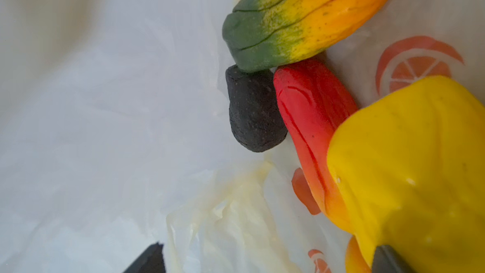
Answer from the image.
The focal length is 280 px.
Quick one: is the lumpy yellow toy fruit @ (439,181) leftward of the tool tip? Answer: No.
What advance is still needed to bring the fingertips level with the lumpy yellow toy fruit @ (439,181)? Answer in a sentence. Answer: Projected onto the approach axis, the distance from the fingertips to the lumpy yellow toy fruit @ (439,181) comes to 0.007 metres.
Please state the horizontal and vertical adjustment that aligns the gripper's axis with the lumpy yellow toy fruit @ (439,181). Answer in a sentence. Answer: The sideways and vertical offset from the gripper's axis to the lumpy yellow toy fruit @ (439,181) is 0.056 metres right and 0.026 metres up.
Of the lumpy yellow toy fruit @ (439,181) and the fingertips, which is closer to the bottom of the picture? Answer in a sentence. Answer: The fingertips are closer to the bottom edge than the lumpy yellow toy fruit @ (439,181).
